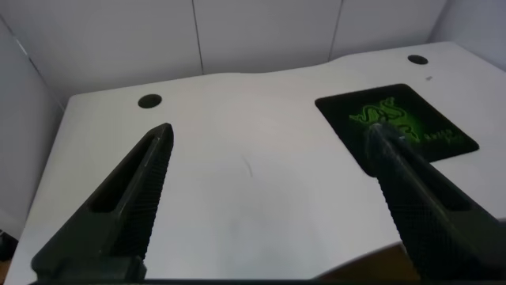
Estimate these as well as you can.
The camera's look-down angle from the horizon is 47 deg.
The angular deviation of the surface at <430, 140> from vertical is 90 deg.
